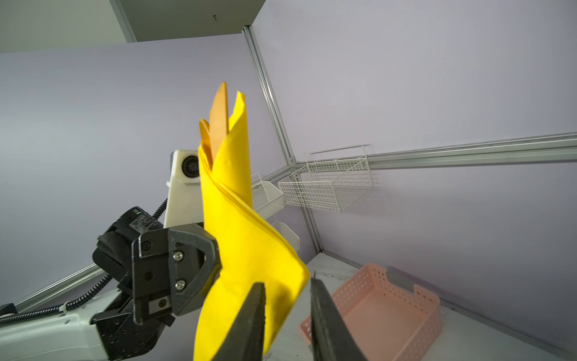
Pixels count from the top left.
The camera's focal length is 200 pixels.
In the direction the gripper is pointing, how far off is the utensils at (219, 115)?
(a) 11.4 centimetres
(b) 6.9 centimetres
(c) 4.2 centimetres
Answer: b
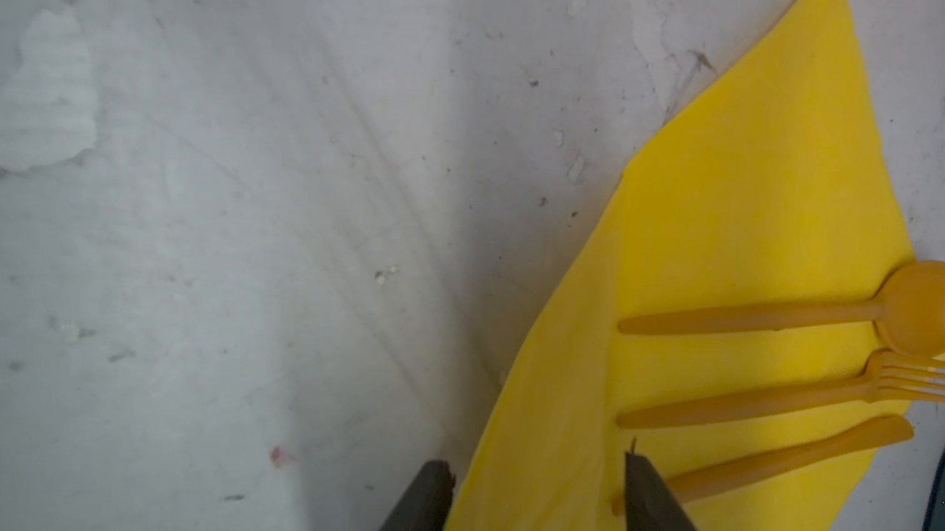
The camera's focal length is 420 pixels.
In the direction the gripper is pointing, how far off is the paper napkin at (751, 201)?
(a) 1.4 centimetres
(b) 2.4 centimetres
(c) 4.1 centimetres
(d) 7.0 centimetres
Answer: d
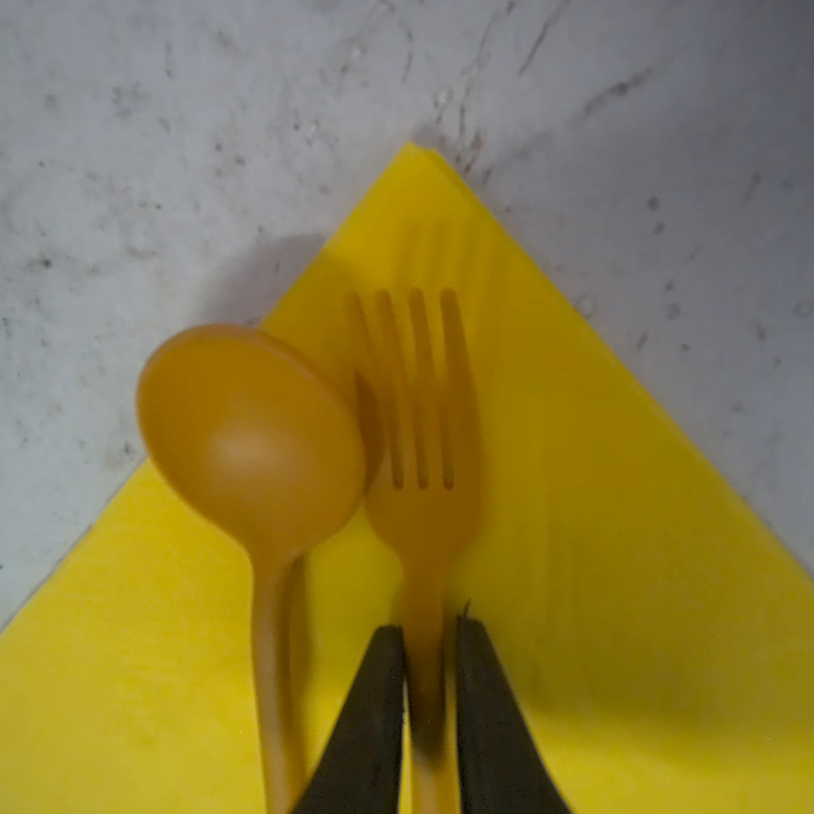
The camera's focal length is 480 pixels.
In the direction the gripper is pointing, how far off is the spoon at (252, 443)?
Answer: 0.7 centimetres
